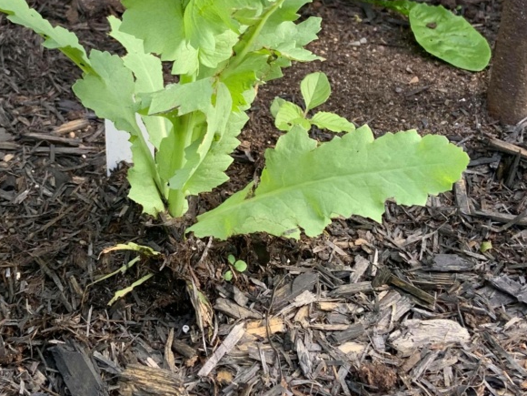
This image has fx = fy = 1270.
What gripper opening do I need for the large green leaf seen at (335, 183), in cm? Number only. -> 4.3
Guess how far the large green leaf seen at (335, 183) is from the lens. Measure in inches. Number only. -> 22.5
